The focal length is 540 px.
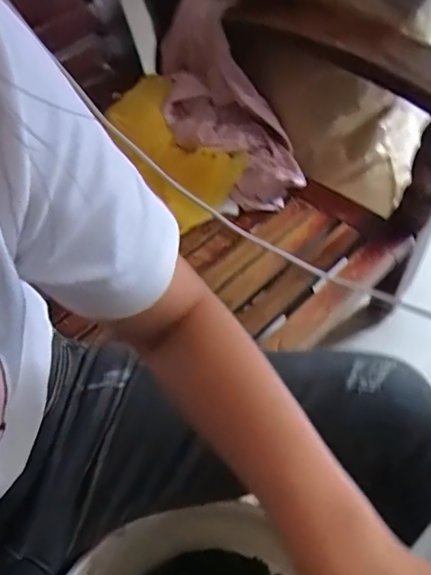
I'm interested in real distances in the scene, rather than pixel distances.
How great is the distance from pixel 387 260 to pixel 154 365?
533 mm

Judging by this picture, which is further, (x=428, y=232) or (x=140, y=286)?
(x=428, y=232)

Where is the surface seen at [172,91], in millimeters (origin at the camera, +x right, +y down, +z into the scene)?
(-75, -337, 926)

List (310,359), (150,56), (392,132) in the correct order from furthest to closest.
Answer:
1. (150,56)
2. (392,132)
3. (310,359)

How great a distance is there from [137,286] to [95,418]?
0.816 ft

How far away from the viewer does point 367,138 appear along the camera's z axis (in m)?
0.888

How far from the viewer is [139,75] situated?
0.906 metres

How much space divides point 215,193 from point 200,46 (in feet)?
0.782

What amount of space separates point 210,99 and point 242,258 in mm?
293

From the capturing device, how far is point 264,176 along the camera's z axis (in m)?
0.858

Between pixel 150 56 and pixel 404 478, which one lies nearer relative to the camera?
pixel 404 478

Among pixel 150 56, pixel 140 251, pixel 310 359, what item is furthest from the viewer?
pixel 150 56

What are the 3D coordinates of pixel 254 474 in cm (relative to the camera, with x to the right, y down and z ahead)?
(2.3, 11.1, 31.7)

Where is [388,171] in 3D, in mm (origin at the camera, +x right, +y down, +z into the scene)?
(331, -223, 1029)

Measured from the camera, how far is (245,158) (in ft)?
2.867

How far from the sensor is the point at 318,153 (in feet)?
3.475

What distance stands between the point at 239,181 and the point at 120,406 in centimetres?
48.6

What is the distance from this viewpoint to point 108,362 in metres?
0.530

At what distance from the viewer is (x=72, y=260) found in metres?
0.276

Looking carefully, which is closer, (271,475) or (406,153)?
(271,475)

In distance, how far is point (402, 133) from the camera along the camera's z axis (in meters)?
1.030

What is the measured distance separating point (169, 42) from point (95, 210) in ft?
2.557

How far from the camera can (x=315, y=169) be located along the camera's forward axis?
43.72 inches
